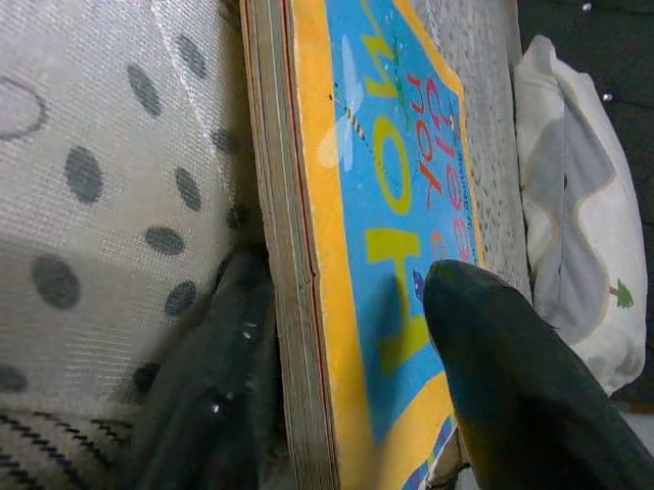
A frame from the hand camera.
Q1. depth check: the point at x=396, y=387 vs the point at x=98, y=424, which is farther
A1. point at x=396, y=387

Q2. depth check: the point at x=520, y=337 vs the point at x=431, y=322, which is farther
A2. point at x=431, y=322

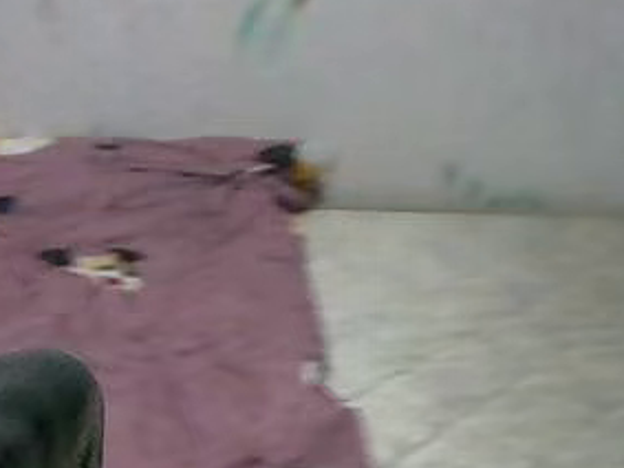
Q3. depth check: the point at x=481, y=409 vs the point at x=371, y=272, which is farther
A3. point at x=371, y=272

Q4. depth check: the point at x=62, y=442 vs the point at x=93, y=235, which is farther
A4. point at x=93, y=235

